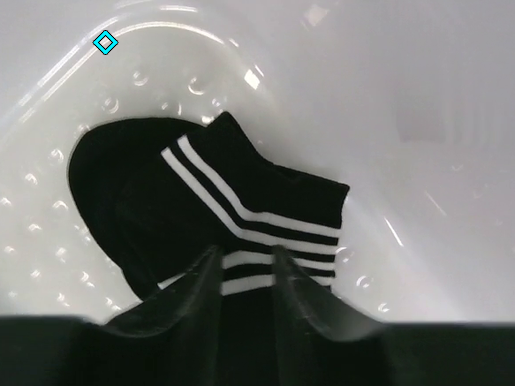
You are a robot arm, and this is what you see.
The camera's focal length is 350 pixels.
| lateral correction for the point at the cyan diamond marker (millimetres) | left 59 |
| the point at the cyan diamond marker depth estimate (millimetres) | 142 |
